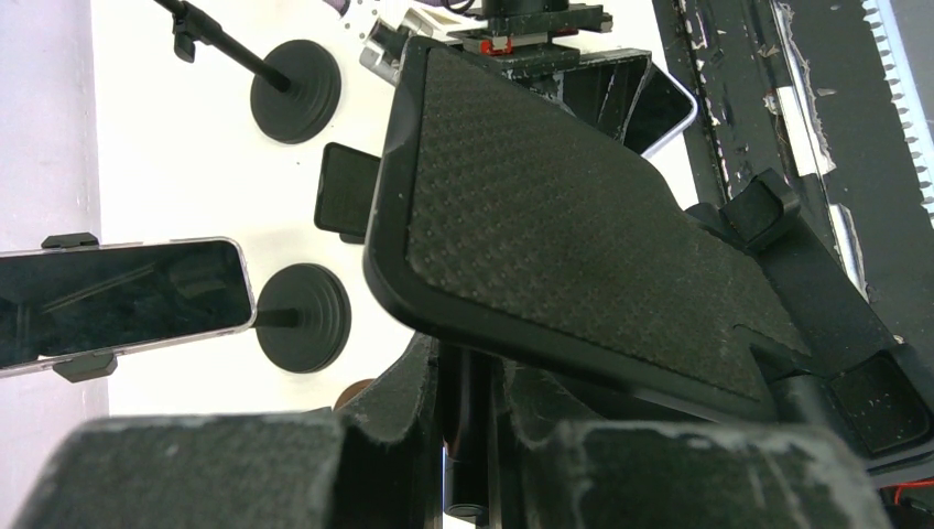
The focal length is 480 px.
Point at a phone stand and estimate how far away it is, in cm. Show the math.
Position in the image: (303, 308)
Edges: (293, 371), (313, 265)
Span in the image = √((313 − 293)² + (371 − 265)²) = 108 px
True span ≈ 10.9 cm
Distance = focal length × true span / span in the image = 480 × 10.9 / 108 = 48.4 cm
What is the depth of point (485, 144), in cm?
7.8
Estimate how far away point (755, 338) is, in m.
0.09
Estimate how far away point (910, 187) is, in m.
0.32
